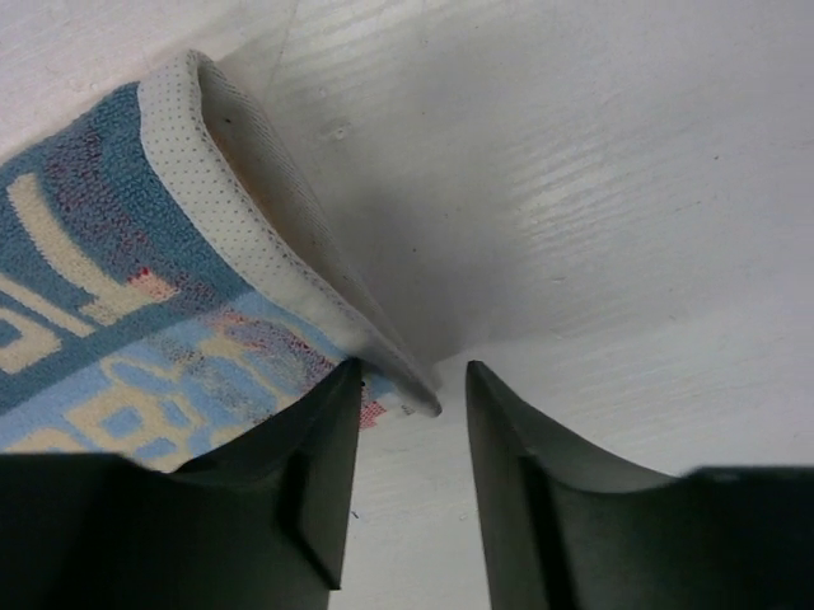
The range from the camera to the towel at <182, 295> is 12.8 centimetres.
Measured left/right from the fingertips, the towel at <182, 295> sits 5.9 centimetres to the left.
